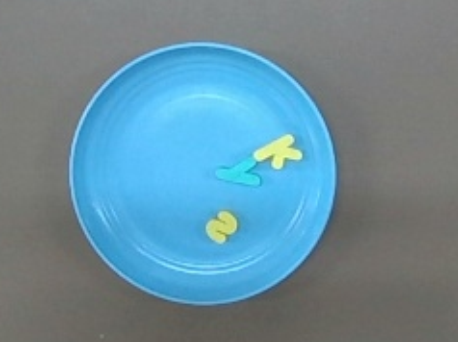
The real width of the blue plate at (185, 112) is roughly 19.6 cm.
